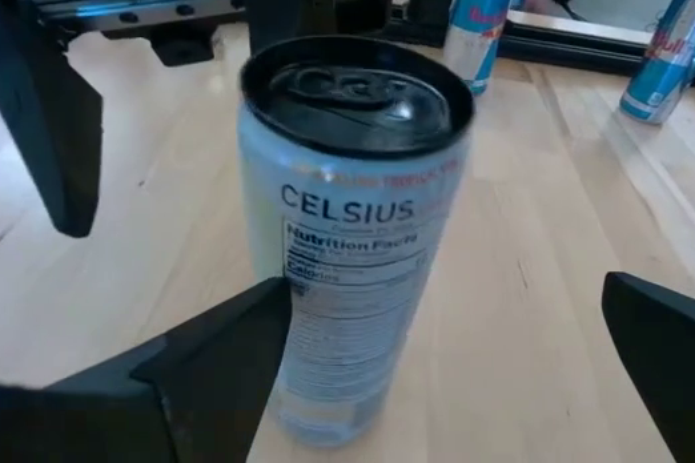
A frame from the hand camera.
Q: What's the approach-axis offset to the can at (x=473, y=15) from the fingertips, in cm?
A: 32.7 cm.
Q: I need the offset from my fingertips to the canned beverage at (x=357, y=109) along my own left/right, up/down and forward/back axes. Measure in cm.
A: 2.1 cm left; 4.5 cm up; 0.3 cm forward.
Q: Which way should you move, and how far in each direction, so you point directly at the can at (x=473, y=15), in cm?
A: 5.0 cm right; 9.3 cm up.
